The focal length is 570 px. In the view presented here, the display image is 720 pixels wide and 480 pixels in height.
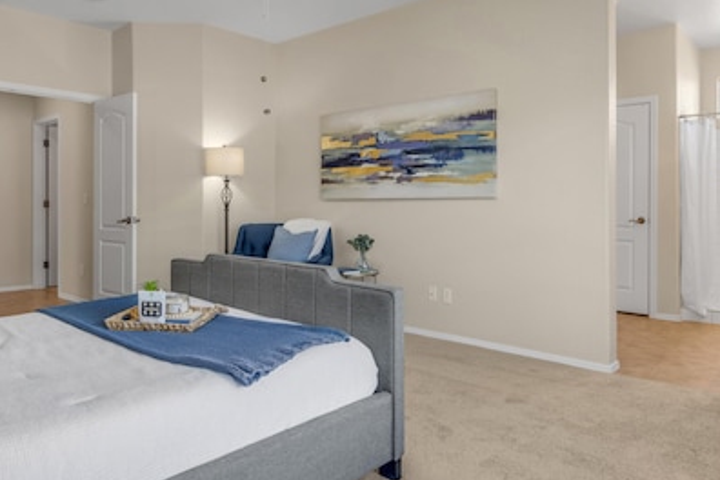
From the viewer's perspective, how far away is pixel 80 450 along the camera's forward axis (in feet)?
4.64

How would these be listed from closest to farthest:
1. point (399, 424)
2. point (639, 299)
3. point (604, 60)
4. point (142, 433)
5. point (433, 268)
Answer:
point (142, 433)
point (399, 424)
point (604, 60)
point (433, 268)
point (639, 299)

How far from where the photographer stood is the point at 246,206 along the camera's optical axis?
18.1ft

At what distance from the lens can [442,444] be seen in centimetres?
263

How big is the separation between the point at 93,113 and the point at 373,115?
9.14 feet

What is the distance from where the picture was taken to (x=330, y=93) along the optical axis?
5.27 meters

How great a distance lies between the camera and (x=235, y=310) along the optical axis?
281 cm

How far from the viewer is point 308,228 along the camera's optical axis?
497 cm

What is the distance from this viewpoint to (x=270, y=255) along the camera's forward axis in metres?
4.87

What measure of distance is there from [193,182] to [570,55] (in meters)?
3.31

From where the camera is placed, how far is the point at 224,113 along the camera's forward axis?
5.29 m

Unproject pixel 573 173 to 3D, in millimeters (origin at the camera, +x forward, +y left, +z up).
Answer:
(3776, -1423, 449)

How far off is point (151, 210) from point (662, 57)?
4.82 meters

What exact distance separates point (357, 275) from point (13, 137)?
4922 mm

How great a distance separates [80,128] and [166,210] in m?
1.77

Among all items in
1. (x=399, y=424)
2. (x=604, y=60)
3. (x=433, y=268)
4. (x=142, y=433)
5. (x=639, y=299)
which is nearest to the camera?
(x=142, y=433)

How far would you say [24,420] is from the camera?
1.42 metres

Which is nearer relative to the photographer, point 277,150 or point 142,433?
point 142,433

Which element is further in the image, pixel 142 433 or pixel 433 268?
pixel 433 268

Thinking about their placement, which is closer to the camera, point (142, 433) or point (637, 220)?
point (142, 433)

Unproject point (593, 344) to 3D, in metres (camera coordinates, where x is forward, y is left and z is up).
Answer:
(3.74, -1.51, -0.67)

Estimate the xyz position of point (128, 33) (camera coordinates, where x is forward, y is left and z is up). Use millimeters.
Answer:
(4975, 2072, 1850)

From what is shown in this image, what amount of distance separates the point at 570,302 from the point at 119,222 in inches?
148
